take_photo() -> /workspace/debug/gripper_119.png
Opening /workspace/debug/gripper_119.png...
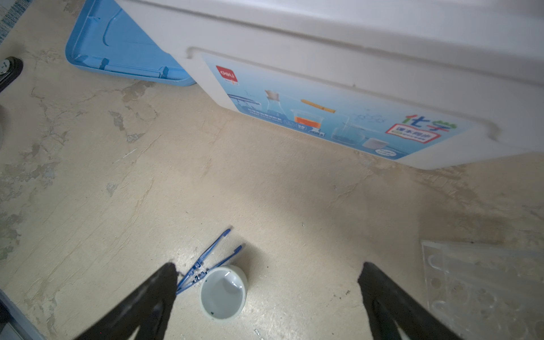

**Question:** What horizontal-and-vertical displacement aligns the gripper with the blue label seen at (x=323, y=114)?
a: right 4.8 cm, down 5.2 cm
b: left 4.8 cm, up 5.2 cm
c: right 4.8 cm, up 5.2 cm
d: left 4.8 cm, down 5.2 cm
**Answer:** c

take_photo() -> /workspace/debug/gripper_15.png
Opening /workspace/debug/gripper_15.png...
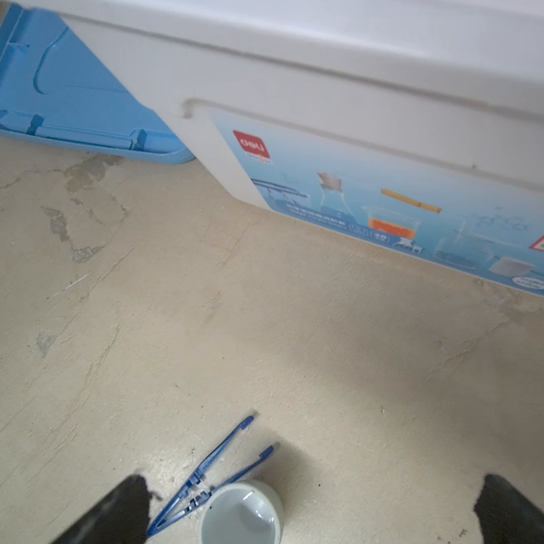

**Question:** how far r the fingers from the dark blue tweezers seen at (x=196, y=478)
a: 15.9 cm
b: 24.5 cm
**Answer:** a

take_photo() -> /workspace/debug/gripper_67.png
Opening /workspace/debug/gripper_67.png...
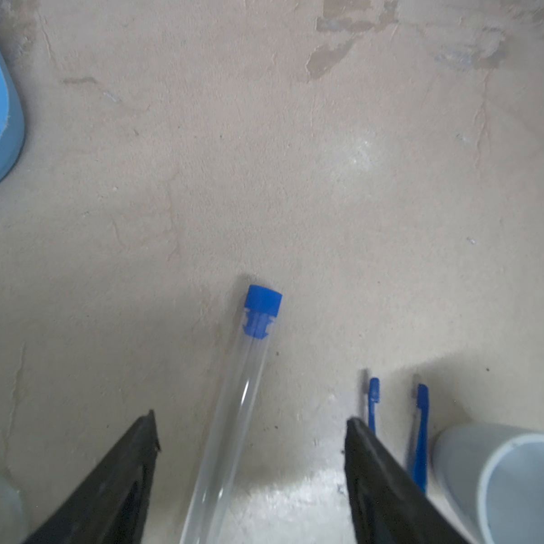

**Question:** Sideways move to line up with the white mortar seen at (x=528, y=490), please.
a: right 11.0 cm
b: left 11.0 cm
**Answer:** a

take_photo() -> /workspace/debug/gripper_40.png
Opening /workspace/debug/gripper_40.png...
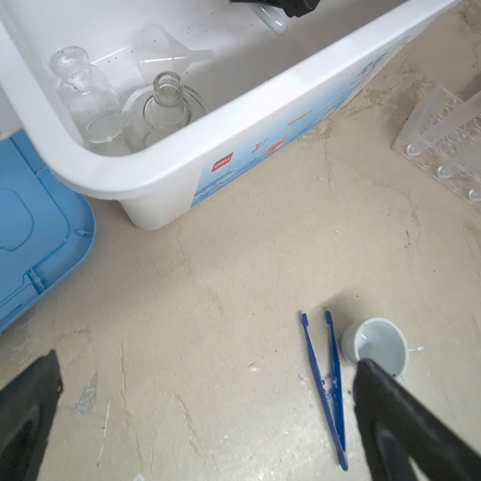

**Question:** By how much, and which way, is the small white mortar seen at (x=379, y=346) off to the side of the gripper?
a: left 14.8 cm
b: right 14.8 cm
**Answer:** b

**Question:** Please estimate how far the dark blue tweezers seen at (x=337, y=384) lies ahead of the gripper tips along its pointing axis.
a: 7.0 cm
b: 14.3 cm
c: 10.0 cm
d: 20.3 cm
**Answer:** c

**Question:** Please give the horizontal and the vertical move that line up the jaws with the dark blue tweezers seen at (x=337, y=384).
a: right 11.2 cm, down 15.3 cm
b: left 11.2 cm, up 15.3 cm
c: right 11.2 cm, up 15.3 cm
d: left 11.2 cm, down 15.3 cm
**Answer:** a

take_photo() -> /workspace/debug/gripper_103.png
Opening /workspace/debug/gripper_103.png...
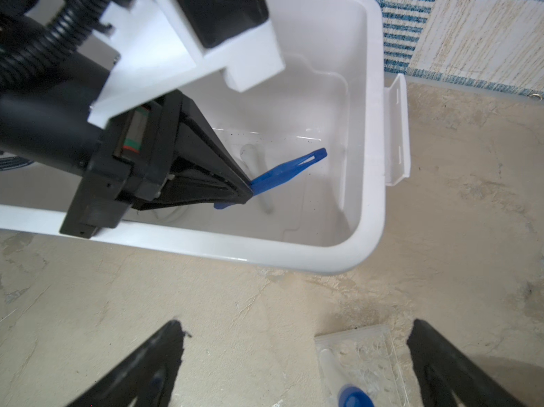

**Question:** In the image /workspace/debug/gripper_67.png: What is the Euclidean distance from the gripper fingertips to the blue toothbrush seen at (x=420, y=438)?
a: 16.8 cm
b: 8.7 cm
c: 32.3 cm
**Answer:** b

